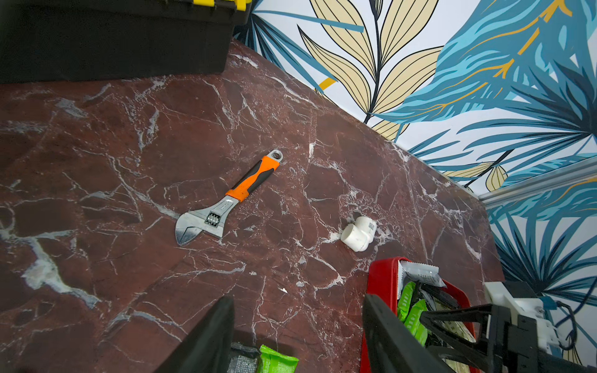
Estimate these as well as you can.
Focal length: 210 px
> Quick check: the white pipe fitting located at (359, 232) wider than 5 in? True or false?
False.
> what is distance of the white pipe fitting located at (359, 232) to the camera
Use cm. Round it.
About 35 cm.
